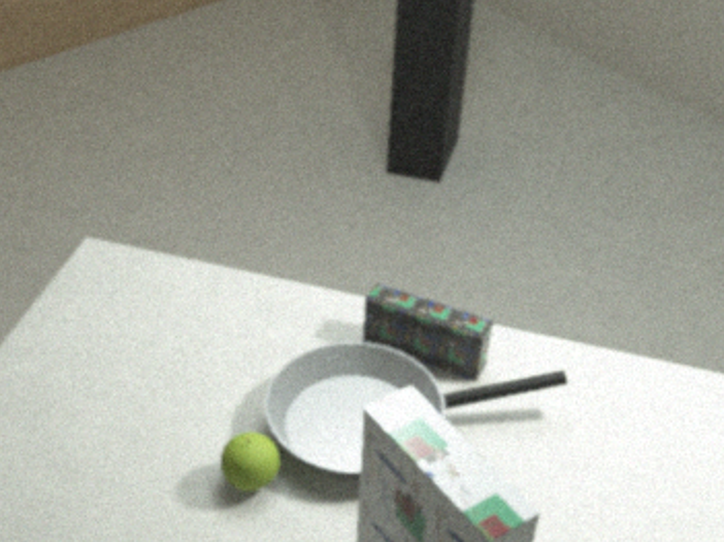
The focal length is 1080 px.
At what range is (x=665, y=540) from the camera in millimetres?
1333

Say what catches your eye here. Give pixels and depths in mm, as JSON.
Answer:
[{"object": "box", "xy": [428, 330], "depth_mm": 1519}, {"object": "pan", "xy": [351, 380], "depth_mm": 1523}]

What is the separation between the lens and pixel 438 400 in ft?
4.757

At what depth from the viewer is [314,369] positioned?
151.2 cm

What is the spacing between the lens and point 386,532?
1.160 metres

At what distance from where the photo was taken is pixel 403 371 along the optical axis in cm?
150.9

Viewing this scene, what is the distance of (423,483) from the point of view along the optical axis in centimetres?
104.5

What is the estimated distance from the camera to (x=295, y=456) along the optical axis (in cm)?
139.8

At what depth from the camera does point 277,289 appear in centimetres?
167.8
